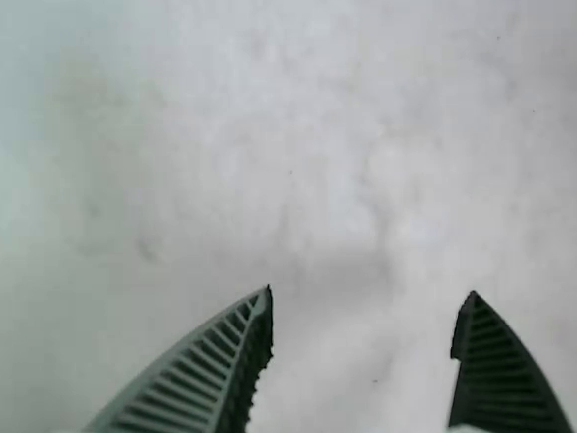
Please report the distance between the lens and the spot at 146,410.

8.6 cm

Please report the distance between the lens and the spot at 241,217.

14.4 cm

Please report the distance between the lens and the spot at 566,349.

13.2 cm

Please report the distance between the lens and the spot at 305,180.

14.0 cm

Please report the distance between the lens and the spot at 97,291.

15.5 cm

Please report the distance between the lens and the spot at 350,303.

14.0 cm

